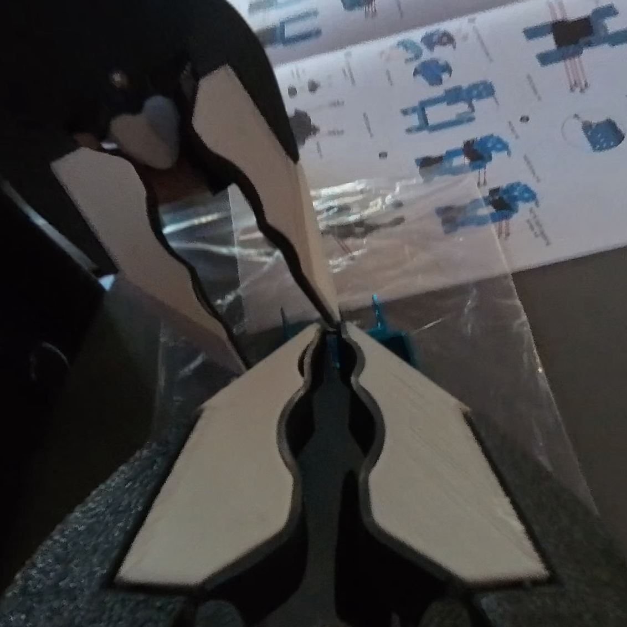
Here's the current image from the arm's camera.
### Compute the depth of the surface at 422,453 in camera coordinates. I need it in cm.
8 cm.

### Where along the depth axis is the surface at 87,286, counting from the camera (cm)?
26 cm.

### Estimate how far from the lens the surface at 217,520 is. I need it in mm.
69 mm.

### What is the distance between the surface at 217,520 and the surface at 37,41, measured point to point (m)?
0.17 m.

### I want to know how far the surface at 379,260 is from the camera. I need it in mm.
237 mm.

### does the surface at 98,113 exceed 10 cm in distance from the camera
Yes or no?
Yes.

